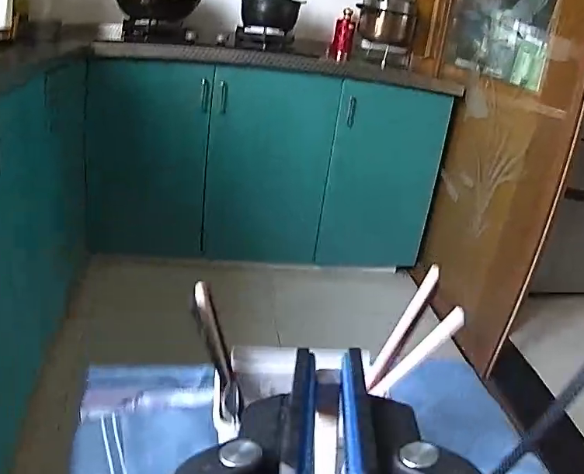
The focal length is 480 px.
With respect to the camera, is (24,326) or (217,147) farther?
(217,147)

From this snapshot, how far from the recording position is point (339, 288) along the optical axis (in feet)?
5.798

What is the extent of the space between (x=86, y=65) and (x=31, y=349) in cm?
88.4

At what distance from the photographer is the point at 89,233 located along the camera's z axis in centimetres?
162.8

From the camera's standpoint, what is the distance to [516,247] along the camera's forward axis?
1.273 meters

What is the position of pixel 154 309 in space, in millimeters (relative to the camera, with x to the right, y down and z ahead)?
(-445, 230, 1483)

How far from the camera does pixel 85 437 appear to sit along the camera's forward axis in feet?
1.530

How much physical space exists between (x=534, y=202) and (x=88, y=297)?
4.598 ft

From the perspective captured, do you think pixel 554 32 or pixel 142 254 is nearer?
pixel 554 32

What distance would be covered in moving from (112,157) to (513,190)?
1.282 metres

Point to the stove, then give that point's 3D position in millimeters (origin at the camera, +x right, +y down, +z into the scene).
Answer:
(158,29), at (-479, -731, 1532)

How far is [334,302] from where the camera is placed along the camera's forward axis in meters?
1.680

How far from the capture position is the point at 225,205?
166.7cm

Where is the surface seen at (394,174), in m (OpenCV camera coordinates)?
(0.371, -0.230, 1.705)

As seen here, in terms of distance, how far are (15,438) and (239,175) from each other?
1095mm

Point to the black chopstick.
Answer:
(526, 442)

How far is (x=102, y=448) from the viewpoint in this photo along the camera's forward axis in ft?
1.500

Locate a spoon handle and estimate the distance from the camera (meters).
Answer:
(213,337), 0.369 meters

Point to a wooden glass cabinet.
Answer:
[519, 58]

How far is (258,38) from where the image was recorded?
1620mm

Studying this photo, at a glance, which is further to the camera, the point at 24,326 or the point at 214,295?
the point at 214,295
